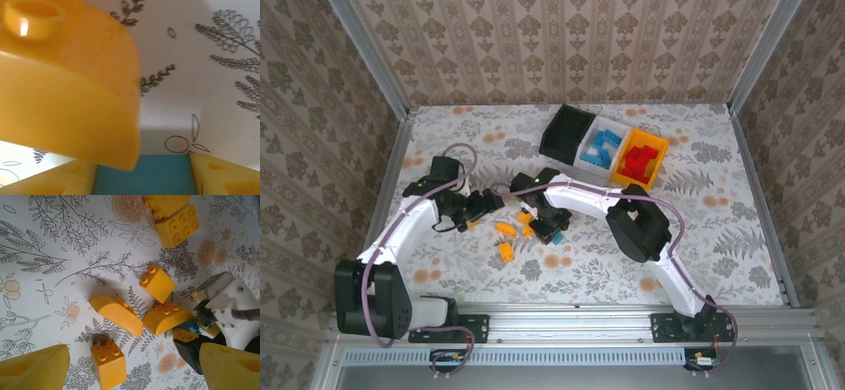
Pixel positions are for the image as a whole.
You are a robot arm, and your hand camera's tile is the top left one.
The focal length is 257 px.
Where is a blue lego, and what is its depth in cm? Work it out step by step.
Pixel: (146, 193)
Edge pixels: (93, 190), (196, 190)
Apparent span = 196 - 93 = 103 px
True span ≈ 3.1 cm
Distance = focal length · true span / apparent span = 257 · 3.1 / 103 = 7.7 cm
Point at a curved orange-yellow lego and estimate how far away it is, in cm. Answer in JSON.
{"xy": [28, 89], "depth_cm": 3.9}
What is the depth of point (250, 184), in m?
0.07
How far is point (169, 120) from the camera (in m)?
0.08
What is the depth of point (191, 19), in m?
0.07
